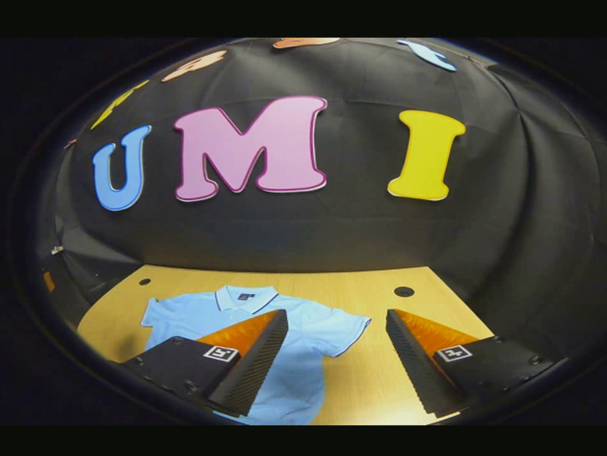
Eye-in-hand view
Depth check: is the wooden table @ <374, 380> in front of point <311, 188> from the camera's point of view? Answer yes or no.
Yes
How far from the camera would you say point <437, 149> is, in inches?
13.1 inches
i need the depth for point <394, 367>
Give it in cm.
21.0 centimeters
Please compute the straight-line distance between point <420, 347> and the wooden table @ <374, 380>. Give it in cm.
24.9 centimeters
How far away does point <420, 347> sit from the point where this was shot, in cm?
6.7 centimeters
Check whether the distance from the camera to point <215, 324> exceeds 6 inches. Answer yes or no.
Yes
